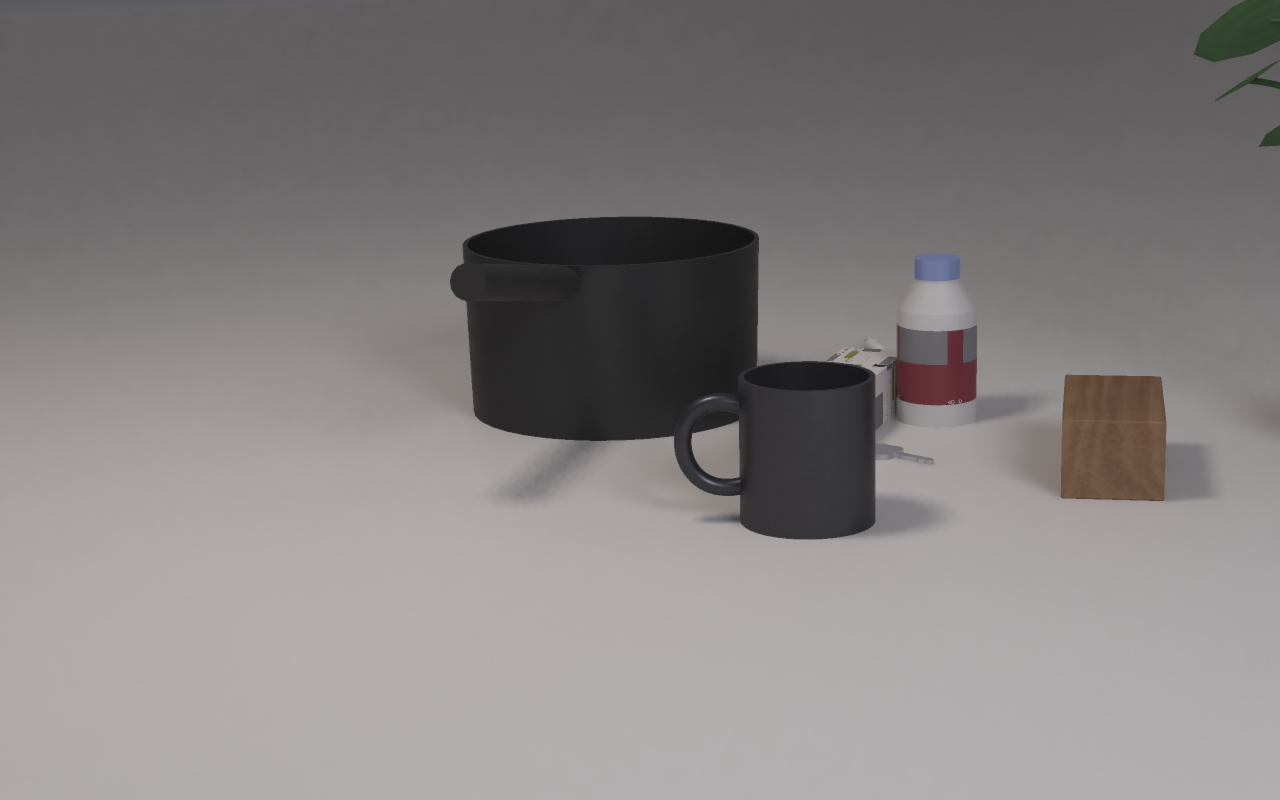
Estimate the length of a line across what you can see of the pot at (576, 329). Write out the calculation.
Actual span ≈ 19.2 cm
Opposite edges: (468, 329), (757, 329)
Span in the image = 757 - 468 = 289 px
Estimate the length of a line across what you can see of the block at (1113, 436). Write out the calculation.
Actual span ≈ 5.8 cm
Opposite edges: (1062, 436), (1165, 438)
Span in the image = √((1165 - 1062)² + (438 - 436)²) = 103 px
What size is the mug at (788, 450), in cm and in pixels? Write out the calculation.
Actual span ≈ 11.2 cm
Opposite edges: (675, 450), (875, 450)
Span in the image = 875 - 675 = 200 px
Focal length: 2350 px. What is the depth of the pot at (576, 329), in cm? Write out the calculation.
Depth = focal length · actual span / span in the image = 2350 · 19.2 / 289 = 156.1 cm
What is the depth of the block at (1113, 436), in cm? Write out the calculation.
Depth = focal length · actual span / span in the image = 2350 · 5.8 / 103 = 132.3 cm
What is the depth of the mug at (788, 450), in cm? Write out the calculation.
Depth = focal length · actual span / span in the image = 2350 · 11.2 / 200 = 131.6 cm
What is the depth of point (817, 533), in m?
1.294
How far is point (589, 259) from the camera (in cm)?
168.6
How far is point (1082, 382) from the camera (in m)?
1.441
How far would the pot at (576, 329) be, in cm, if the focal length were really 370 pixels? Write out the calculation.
Depth = focal length · actual span / span in the image = 370 · 19.2 / 289 = 24.6 cm
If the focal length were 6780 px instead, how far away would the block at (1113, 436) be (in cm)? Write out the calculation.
Depth = focal length · actual span / span in the image = 6780 · 5.8 / 103 = 381.8 cm
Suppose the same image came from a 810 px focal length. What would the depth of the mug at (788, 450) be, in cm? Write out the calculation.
Depth = focal length · actual span / span in the image = 810 · 11.2 / 200 = 45.4 cm
